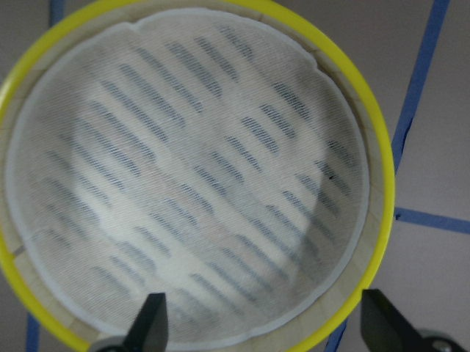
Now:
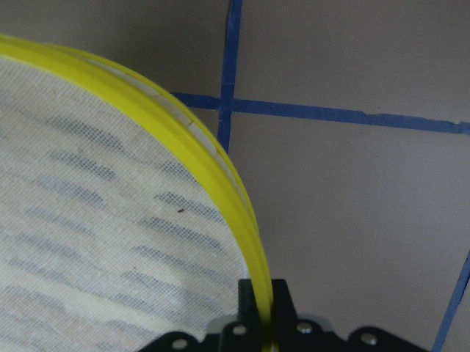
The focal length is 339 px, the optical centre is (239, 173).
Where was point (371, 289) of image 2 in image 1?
out of view
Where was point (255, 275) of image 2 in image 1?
moved
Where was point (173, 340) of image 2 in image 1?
on the gripper
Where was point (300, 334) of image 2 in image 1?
on the gripper
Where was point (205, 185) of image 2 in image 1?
moved
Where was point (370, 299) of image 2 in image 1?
out of view
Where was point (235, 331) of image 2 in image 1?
on the gripper
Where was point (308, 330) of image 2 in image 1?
on the gripper
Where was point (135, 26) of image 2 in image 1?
out of view
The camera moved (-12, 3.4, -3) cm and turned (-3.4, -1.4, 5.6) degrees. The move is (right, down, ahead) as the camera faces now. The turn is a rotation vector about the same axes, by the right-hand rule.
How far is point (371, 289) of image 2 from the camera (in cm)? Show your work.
Match in image 1: out of view, so can't triangulate
Estimated depth ≈ 32.0 cm
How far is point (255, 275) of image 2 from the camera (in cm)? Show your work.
Match in image 1: it moved, so can't triangulate
Estimated depth ≈ 12.3 cm
